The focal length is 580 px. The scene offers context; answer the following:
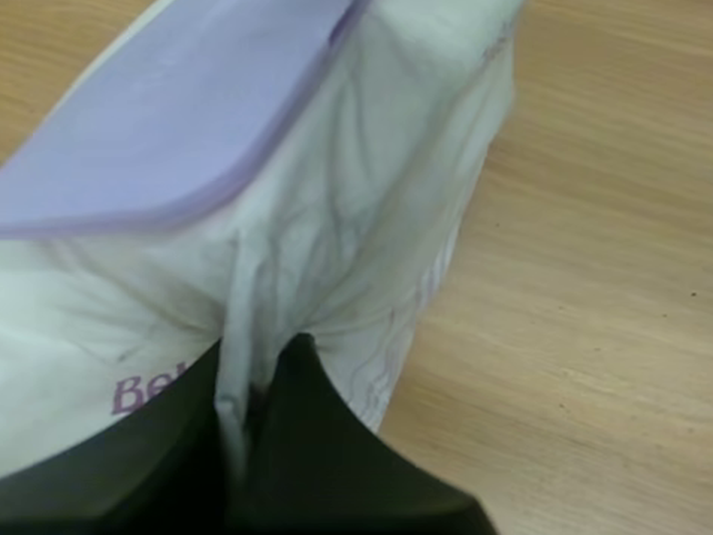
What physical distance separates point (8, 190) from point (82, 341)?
0.036 meters

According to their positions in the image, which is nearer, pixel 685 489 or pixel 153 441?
pixel 153 441

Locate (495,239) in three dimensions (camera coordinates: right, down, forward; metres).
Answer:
(0.052, -0.011, 0.221)

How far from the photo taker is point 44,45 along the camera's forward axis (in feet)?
0.802

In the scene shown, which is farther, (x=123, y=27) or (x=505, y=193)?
(x=123, y=27)

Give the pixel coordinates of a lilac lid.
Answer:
(187, 73)

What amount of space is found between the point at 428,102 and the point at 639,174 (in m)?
0.136

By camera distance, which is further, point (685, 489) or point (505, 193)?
point (505, 193)

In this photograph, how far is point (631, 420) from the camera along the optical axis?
0.643ft

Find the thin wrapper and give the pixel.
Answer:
[335, 224]

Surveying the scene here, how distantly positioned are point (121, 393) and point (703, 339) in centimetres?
19.4

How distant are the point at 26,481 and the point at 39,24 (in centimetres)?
25.4

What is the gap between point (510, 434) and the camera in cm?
19.0

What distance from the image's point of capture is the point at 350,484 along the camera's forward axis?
0.065 metres

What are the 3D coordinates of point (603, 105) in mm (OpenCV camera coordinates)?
(108, -71, 255)

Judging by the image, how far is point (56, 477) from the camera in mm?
63

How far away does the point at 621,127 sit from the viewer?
0.251 m

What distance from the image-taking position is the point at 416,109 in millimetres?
143

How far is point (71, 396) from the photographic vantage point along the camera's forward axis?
0.125 metres
